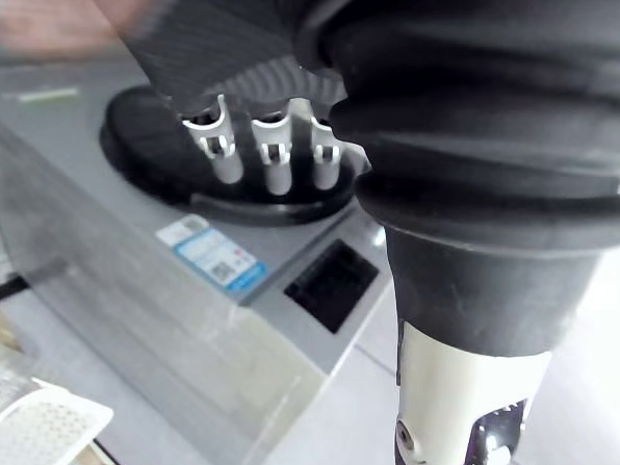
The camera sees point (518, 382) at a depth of 0.07 m.
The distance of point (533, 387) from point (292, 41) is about 0.10 m.
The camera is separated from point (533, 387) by 0.08 m.
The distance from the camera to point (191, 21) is 0.08 m.
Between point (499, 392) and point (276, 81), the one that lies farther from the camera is point (276, 81).
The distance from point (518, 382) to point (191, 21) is 0.12 m.
